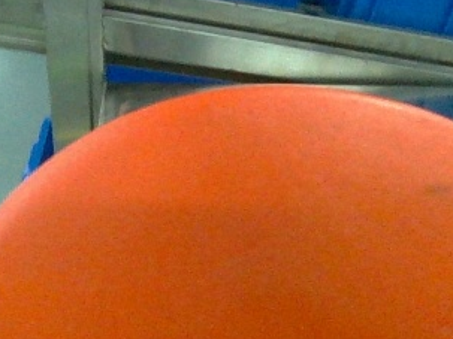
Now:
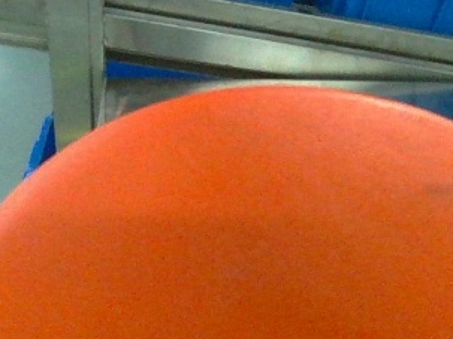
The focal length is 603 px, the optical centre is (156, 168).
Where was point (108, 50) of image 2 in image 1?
[107, 53]
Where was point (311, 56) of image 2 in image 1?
[317, 59]
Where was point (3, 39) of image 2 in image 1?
[0, 42]
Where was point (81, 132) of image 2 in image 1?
[81, 133]
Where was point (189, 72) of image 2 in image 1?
[191, 76]
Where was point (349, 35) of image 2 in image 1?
[357, 37]
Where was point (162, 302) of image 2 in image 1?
moved
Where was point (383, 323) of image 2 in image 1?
on the gripper
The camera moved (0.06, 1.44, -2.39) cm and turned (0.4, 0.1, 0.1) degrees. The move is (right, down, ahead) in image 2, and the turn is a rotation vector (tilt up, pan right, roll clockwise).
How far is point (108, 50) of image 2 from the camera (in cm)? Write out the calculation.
Match in image 1: (107, 53)
Lens distortion: small
With the camera's turn undone = (107, 53) rotated by (-0.4, -0.1, -0.1) degrees = (106, 57)
Disparity in y = 57 - 50 = 7 px, too small to triangulate
Estimated depth: about 73.4 cm
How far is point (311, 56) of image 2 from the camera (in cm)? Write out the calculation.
Match in image 1: (317, 59)
Lens distortion: small
With the camera's turn undone = (317, 59) rotated by (-0.4, -0.1, -0.1) degrees = (315, 63)
Disparity in y = 63 - 56 = 7 px, too small to triangulate
Estimated depth: about 73.2 cm
